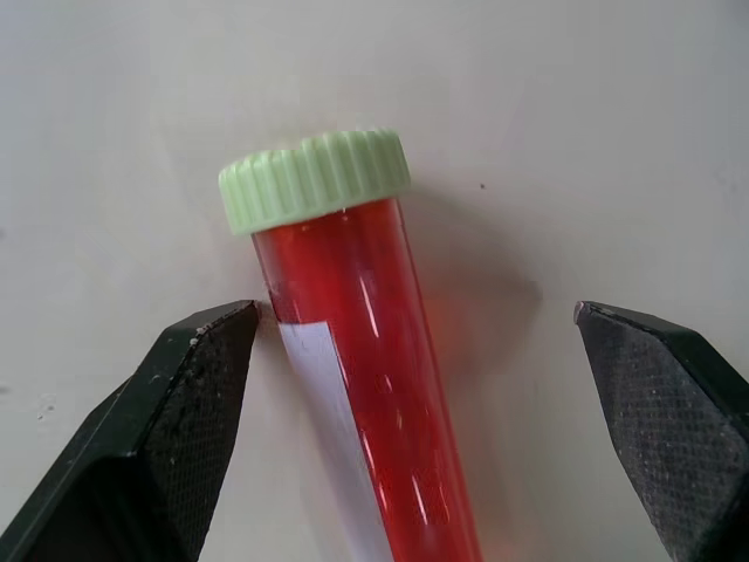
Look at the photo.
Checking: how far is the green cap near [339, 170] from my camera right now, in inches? About 3.0 in
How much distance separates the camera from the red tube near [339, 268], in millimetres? About 80 mm
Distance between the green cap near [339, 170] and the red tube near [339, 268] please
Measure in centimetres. About 1.6 cm
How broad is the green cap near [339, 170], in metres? About 0.012 m
